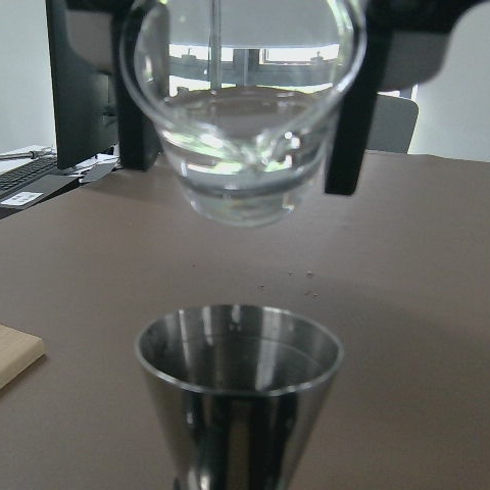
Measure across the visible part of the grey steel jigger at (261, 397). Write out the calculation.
Actual size ≈ 3.5 cm
Opposite edges: (152, 397), (324, 397)
Size in the image = 324 - 152 = 172 px
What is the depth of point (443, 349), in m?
0.442
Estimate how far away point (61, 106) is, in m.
0.862
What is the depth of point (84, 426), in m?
0.356
